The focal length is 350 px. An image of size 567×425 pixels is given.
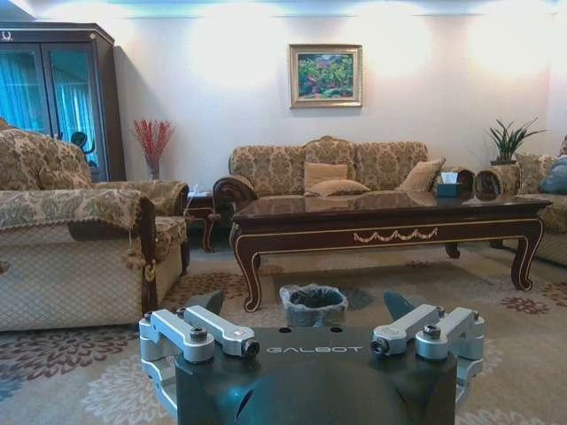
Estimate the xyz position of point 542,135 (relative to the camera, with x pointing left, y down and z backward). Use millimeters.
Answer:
(-3041, -963, -4085)

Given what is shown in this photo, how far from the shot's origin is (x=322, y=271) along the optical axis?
2.49m

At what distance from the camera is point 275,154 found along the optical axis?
3587 millimetres

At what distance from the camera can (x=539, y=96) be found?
4.01 meters

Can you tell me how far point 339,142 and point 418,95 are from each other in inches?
44.01

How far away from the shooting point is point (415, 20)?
379.7cm

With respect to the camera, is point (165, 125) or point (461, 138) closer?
point (165, 125)

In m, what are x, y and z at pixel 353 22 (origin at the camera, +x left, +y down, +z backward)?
(-0.744, -2.109, -3.750)

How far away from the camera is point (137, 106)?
12.074 ft

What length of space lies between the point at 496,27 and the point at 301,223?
377.6 centimetres

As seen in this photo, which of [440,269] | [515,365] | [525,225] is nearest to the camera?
[515,365]

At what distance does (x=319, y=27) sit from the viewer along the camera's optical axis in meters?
3.73

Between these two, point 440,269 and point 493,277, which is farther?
point 440,269

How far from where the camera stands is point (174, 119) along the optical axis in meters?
3.73

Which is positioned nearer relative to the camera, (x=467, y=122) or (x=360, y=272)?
(x=360, y=272)

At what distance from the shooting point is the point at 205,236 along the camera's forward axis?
3103 mm

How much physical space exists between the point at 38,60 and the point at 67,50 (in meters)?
0.27

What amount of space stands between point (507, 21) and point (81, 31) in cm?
443.0

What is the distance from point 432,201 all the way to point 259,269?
1245 millimetres

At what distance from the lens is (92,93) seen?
325.2 cm

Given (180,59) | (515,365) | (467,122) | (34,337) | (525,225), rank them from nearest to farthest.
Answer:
(515,365) < (34,337) < (525,225) < (180,59) < (467,122)

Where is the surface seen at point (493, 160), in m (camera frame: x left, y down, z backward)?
(-2.438, -0.662, -4.047)

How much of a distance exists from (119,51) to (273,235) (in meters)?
3.06
